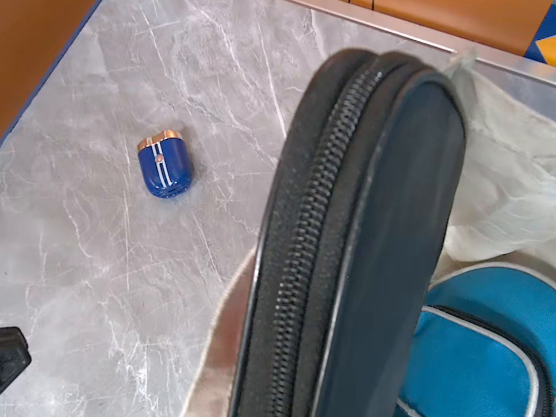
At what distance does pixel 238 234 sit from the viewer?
448 mm

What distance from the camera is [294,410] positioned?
9.0 centimetres

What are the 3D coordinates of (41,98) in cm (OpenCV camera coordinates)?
(-32.5, -13.9, 58.0)

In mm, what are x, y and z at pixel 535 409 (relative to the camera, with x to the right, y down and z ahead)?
(182, 132, 248)

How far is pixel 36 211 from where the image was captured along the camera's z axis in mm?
514

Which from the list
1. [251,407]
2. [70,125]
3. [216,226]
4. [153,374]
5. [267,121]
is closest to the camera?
[251,407]

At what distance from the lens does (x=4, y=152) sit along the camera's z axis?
0.560 metres

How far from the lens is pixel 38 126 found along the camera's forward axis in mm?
563

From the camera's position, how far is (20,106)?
1.967ft

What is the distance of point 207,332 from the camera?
0.414 m

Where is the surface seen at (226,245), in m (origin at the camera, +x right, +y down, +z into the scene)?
(-0.057, 0.041, 0.446)

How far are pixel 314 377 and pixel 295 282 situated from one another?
0.022 meters

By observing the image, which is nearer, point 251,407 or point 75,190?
point 251,407

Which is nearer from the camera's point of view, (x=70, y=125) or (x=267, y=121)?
(x=267, y=121)

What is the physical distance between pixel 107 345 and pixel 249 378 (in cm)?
39.7

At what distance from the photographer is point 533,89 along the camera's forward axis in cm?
44.3

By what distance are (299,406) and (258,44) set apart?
514mm

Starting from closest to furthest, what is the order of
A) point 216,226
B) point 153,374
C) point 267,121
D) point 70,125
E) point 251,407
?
point 251,407 < point 153,374 < point 216,226 < point 267,121 < point 70,125

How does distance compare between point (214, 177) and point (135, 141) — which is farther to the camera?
point (135, 141)

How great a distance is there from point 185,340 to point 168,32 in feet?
1.305

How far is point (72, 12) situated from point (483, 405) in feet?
2.370

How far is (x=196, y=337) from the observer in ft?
1.361

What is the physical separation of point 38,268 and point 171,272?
0.169 metres
